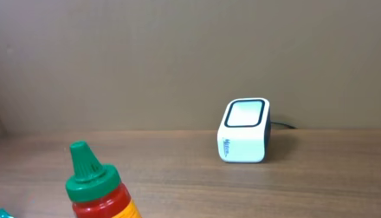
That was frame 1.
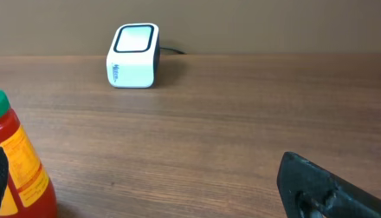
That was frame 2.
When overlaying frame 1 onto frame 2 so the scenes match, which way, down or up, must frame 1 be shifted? up
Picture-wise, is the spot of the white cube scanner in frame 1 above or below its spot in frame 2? below
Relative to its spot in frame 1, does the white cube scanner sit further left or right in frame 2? left
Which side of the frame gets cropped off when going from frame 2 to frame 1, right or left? right
